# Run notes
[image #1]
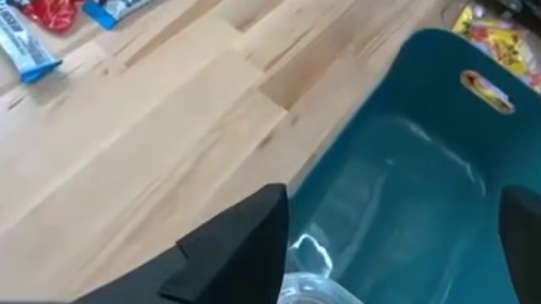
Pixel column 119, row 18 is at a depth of 48.4 cm.
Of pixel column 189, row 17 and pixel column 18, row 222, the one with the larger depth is pixel column 189, row 17.
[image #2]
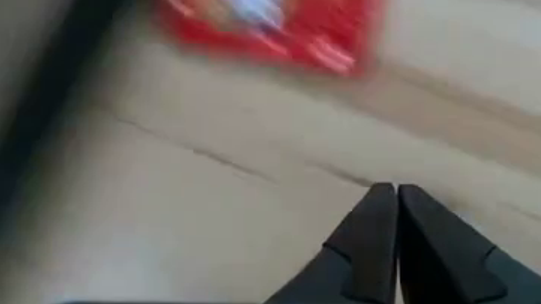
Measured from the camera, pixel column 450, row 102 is 14.7 cm away.
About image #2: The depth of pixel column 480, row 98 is 14.6 cm.
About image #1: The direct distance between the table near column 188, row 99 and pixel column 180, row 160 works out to 6.4 cm.
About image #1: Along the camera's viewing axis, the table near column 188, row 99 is 46.8 cm out.
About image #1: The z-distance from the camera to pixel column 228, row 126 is 46.4 cm.
